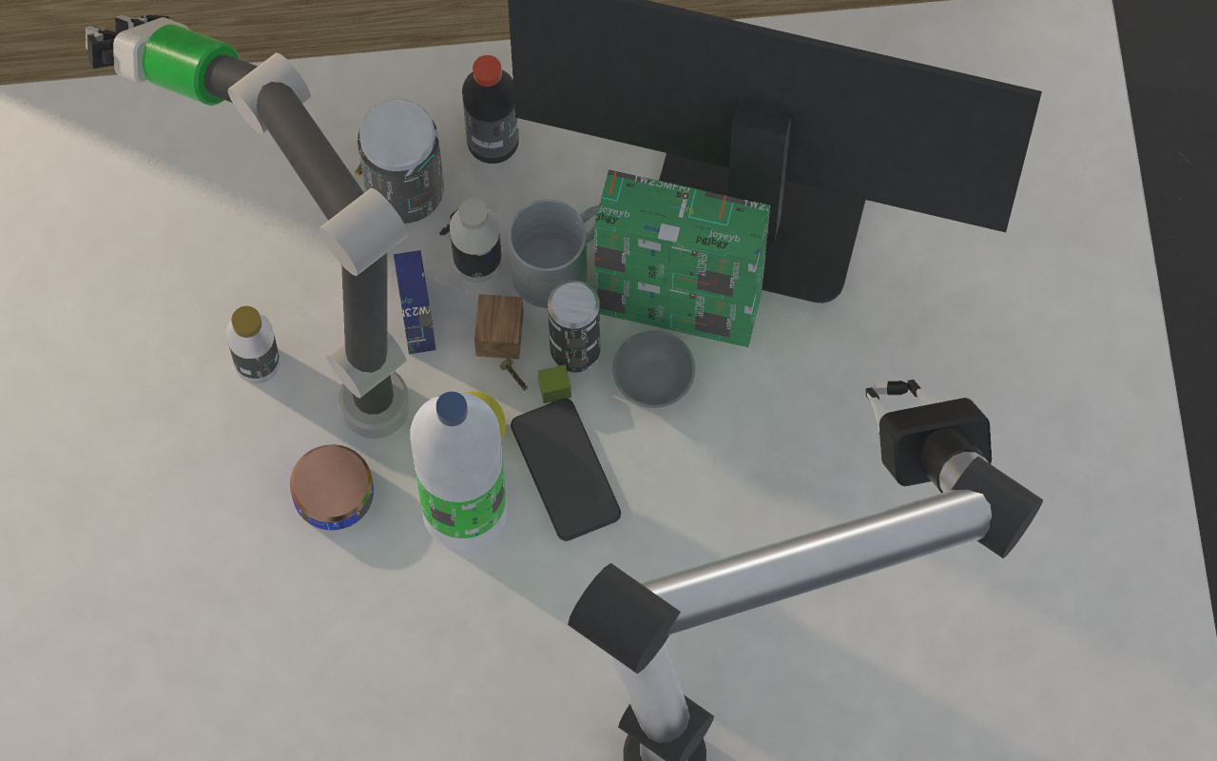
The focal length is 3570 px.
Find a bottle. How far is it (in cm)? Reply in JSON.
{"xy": [490, 111], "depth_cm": 373.0}
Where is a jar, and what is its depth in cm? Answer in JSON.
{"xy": [402, 157], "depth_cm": 369.1}
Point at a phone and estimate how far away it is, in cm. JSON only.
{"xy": [566, 469], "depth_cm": 371.6}
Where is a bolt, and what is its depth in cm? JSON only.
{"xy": [511, 370], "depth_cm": 375.4}
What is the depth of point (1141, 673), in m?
3.645
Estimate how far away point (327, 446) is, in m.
3.698
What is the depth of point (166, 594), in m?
3.678
